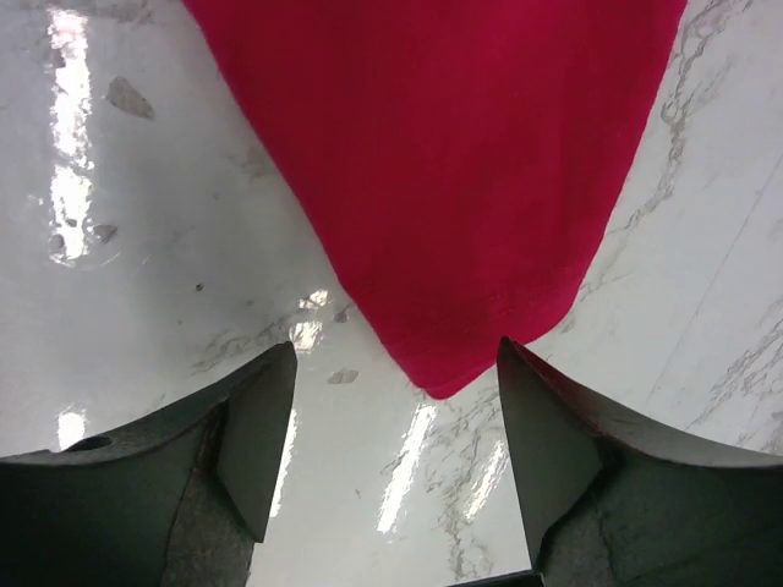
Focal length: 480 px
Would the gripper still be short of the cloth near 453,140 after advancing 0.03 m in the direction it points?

yes

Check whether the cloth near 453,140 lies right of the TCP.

yes

